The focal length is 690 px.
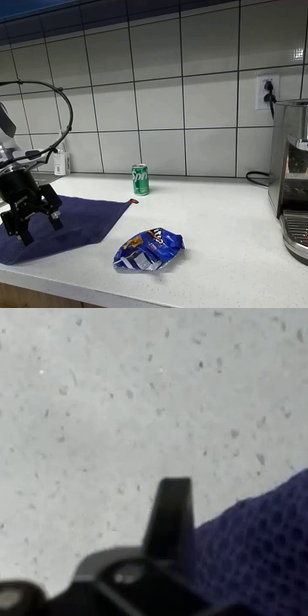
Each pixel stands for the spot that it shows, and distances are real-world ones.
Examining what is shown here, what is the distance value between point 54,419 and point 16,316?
0.142 ft

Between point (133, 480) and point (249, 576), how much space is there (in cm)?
7.4

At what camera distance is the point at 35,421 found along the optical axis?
10.91 inches

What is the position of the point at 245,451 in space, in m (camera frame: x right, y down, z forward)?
(0.030, -0.003, 0.220)

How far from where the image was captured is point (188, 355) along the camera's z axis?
0.229 m

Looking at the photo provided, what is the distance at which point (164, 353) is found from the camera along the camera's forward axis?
0.235m

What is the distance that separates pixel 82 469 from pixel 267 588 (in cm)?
10.3

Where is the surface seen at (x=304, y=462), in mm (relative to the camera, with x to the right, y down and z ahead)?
(46, 0, 208)

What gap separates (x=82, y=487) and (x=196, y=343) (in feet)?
0.246

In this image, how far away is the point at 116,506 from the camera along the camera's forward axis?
257 millimetres

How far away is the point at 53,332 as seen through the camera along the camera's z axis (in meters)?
0.264

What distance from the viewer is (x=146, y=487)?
248 mm

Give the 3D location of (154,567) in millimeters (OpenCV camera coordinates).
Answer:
(0, 17, 117)

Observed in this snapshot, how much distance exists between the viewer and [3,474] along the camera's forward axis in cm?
29.2

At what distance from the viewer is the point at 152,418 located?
242 millimetres

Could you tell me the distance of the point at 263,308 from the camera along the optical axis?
0.209 metres
